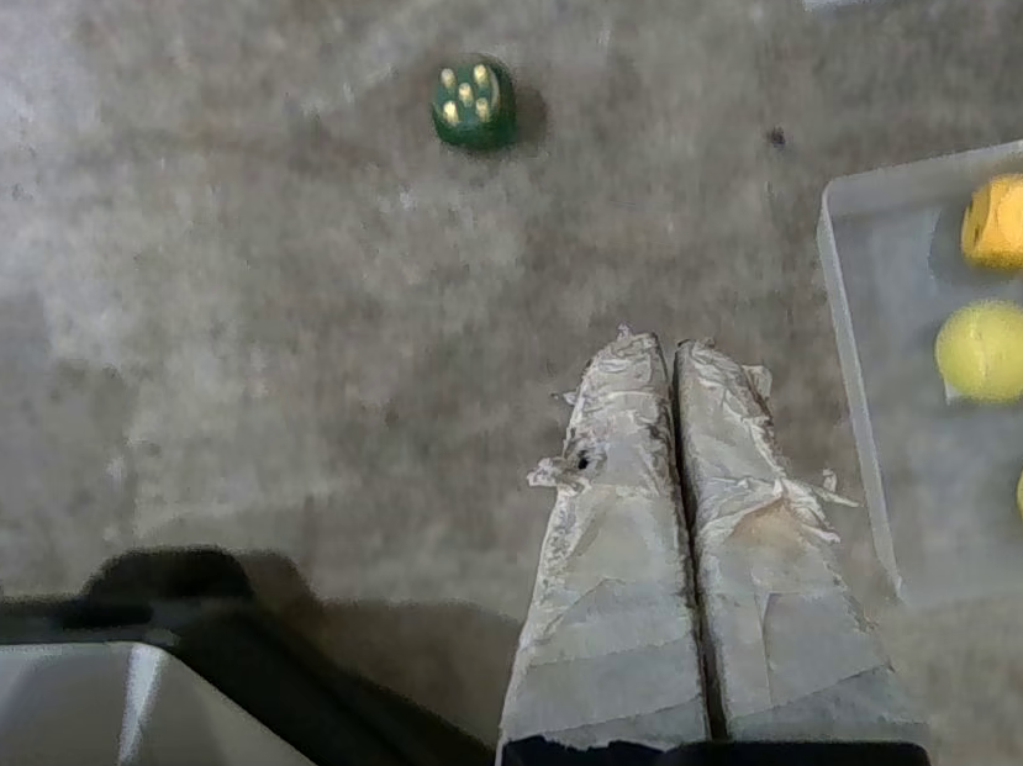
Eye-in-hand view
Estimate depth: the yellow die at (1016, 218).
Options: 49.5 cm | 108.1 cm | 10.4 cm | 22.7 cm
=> 49.5 cm
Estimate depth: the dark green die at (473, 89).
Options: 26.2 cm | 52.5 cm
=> 52.5 cm
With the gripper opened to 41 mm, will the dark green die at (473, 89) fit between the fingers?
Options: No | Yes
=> No
